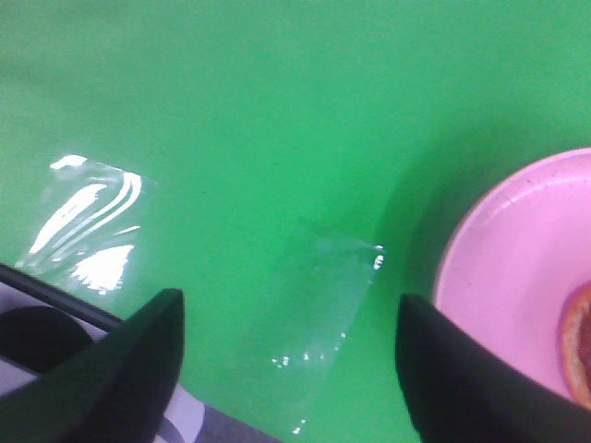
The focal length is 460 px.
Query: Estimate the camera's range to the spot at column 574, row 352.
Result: Approximately 0.284 metres.
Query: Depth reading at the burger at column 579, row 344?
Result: Approximately 0.284 metres.
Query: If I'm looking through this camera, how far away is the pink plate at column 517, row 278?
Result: Approximately 0.280 metres.
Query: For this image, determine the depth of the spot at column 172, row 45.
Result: Approximately 0.262 metres.
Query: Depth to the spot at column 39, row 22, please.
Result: Approximately 0.254 metres.
